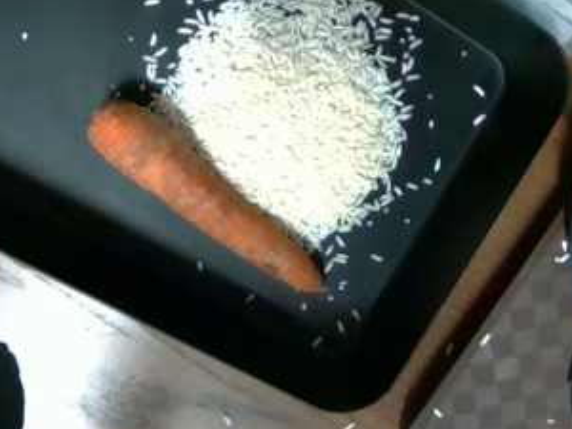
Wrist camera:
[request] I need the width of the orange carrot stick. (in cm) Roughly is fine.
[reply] 2
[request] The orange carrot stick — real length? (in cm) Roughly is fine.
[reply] 13
